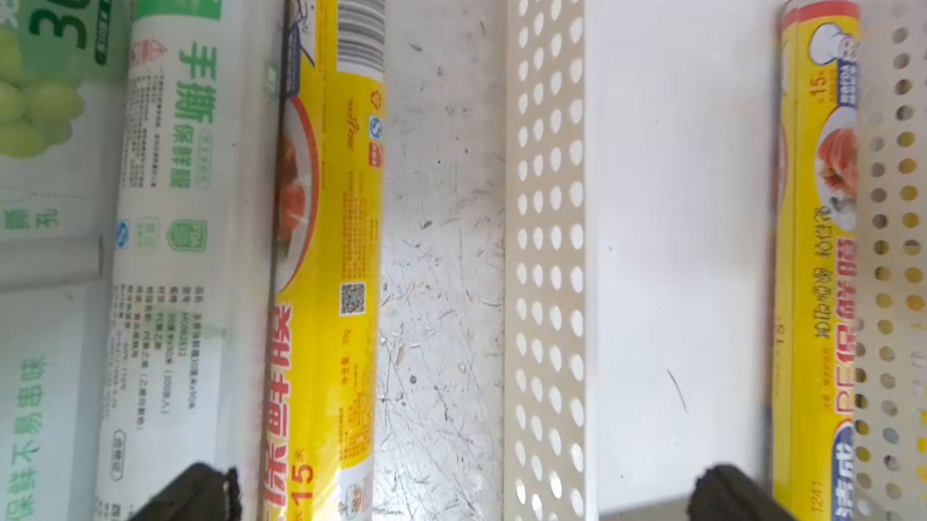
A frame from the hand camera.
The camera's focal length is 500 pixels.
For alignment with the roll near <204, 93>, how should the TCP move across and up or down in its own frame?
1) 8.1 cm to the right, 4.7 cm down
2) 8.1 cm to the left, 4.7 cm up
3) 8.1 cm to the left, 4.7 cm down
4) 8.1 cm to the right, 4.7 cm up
2
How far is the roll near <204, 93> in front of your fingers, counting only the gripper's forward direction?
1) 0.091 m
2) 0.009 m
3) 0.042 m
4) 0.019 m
1
